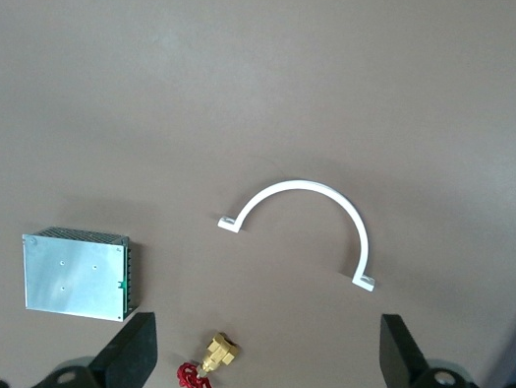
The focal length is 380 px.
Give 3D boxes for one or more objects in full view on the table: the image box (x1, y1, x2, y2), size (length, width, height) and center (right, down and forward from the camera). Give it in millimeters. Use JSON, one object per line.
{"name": "brass valve", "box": [198, 333, 240, 377], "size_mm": [54, 35, 25], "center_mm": [-55, 208, 499]}

